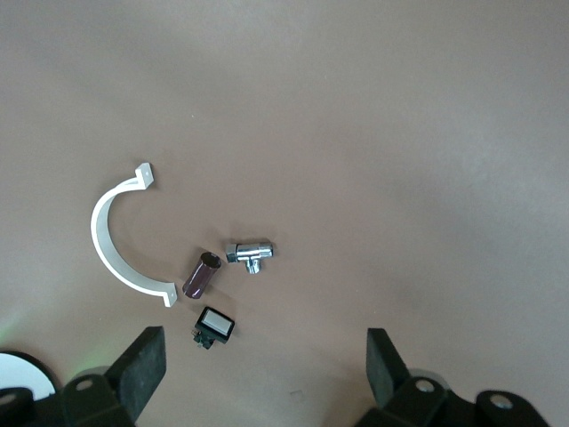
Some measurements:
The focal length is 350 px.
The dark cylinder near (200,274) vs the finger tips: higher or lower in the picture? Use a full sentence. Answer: In the picture, the dark cylinder near (200,274) appears higher than the finger tips.
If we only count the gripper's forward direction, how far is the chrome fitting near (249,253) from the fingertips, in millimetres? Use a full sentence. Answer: The remaining forward travel before the fingers are even with the chrome fitting near (249,253) is 271 millimetres.
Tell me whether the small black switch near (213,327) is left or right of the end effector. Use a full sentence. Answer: To line up with the small black switch near (213,327), the gripper must shift left.
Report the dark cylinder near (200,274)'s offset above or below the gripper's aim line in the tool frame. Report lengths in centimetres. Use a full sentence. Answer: The gripper's vertical error to the dark cylinder near (200,274), expressed in its own frame, is 3.7 centimetres down.
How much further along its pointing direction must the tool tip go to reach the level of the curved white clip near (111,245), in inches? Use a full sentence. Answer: Ignoring sideways offset, the curved white clip near (111,245) is ahead of the fingertips along the approach axis by 12.2 inches.
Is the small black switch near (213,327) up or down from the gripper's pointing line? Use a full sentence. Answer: In gripper coordinates, the vertical direction toward the small black switch near (213,327) is down.
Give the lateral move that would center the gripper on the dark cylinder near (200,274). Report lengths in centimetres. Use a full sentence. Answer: In the left-right direction, the dark cylinder near (200,274) is displaced from the claw by 10.3 centimetres to the left.
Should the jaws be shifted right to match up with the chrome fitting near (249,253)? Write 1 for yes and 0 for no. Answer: 0
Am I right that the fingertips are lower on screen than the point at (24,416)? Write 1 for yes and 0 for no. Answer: 0.
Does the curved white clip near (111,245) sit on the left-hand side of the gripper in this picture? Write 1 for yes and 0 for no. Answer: 1
